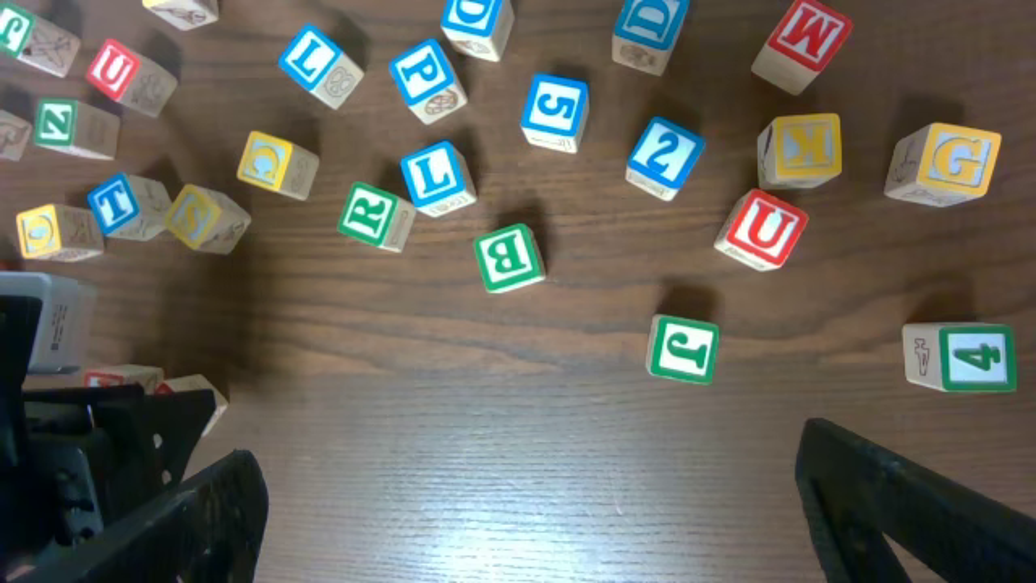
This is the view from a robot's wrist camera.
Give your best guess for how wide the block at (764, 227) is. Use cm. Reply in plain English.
3.4 centimeters wide.
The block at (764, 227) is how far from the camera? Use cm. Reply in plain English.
It's roughly 25.6 centimeters from the lens.
